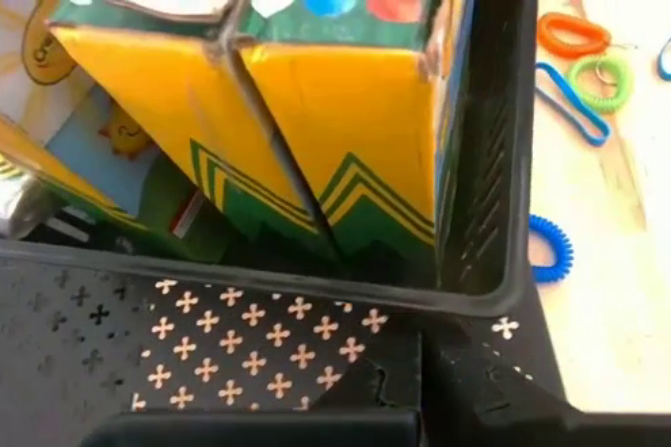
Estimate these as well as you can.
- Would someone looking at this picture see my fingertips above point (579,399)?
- Yes.
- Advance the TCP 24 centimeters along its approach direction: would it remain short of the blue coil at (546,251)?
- No.
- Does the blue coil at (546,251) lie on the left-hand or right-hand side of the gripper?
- Right.
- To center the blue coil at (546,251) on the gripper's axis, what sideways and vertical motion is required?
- Right 9.6 centimeters / down 4.6 centimeters.
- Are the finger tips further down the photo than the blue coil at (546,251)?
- Yes.
